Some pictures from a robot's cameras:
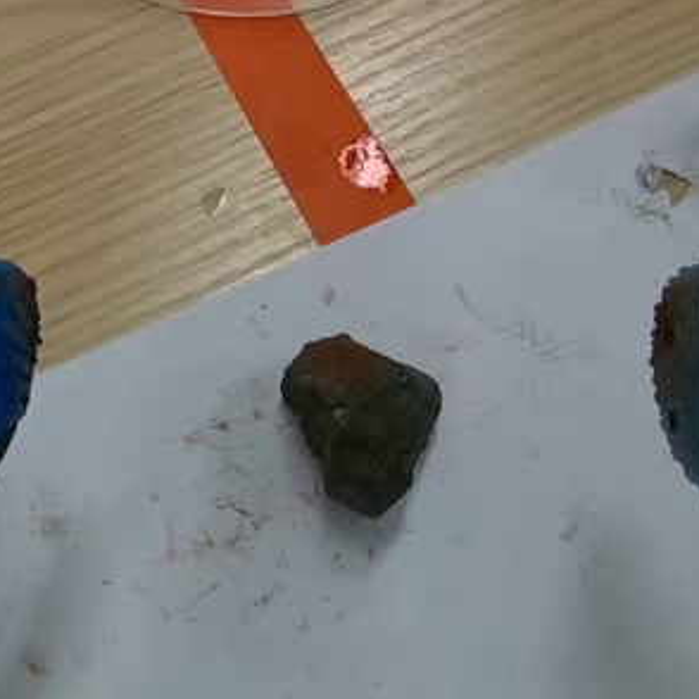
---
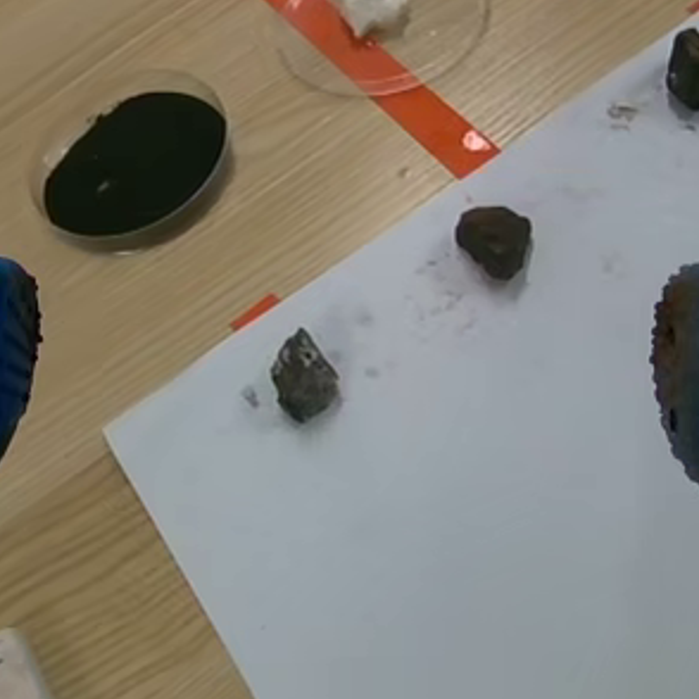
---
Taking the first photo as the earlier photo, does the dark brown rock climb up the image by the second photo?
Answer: yes
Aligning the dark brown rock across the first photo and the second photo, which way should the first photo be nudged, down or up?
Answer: up
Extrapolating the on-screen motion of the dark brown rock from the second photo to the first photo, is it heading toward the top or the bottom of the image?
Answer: the bottom
